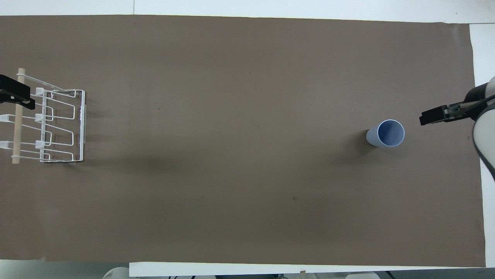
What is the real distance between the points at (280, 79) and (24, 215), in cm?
91.5
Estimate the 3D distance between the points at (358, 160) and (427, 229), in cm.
30.4
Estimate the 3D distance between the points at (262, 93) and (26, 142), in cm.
77.3
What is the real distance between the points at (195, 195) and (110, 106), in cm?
39.8
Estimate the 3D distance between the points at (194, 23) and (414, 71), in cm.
75.1
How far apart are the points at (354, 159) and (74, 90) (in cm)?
93.1
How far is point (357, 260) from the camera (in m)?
0.818
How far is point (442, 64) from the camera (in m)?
0.879
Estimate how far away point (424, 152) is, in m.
0.848
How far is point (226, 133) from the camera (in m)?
0.851
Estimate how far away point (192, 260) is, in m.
0.818
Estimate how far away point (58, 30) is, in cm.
88.4
